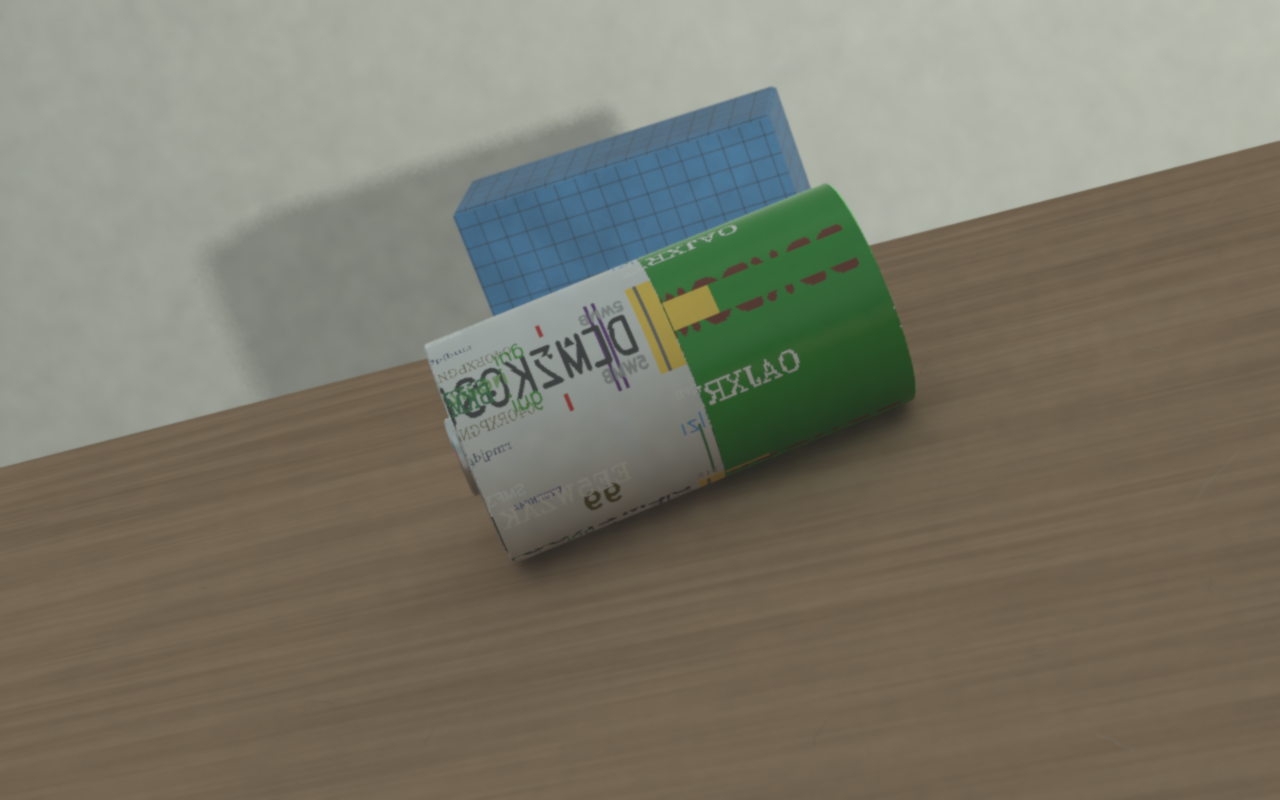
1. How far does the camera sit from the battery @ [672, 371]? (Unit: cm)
about 31.6cm
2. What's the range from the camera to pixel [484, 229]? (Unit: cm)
about 236.3cm
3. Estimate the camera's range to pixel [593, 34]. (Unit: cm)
about 304.7cm
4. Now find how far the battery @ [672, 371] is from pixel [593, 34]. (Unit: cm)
about 277.1cm
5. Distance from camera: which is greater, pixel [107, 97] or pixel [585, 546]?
pixel [107, 97]
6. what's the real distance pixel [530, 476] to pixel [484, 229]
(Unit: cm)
about 205.9cm
